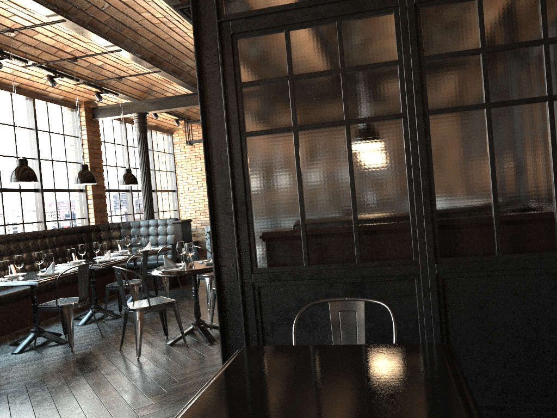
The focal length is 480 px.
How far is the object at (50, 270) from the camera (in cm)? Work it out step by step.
Opposite edges: (37, 275), (54, 262)
Physical size ≈ 23.0 cm
Apparent size = √((54 − 37)² + (275 − 262)²) = 21 px
Distance from the camera = focal length × physical size ÷ apparent size = 480 × 23.0 ÷ 21 = 525.7 cm
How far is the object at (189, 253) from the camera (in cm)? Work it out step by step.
Opposite edges: (189, 242), (192, 267)
Physical size ≈ 24.8 cm
Apparent size = √((192 − 189)² + (267 − 242)²) = 25 px
Distance from the camera = focal length × physical size ÷ apparent size = 480 × 24.8 ÷ 25 = 476.2 cm
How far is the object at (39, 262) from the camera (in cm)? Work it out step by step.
Opposite edges: (37, 251), (40, 272)
Physical size ≈ 23.6 cm
Apparent size = √((40 − 37)² + (272 − 251)²) = 21 px
Distance from the camera = focal length × physical size ÷ apparent size = 480 × 23.6 ÷ 21 = 539.4 cm
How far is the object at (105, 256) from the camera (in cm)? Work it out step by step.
Opposite edges: (96, 262), (110, 252)
Physical size ≈ 22.2 cm
Apparent size = √((110 − 96)² + (262 − 252)²) = 17 px
Distance from the camera = focal length × physical size ÷ apparent size = 480 × 22.2 ÷ 17 = 626.8 cm
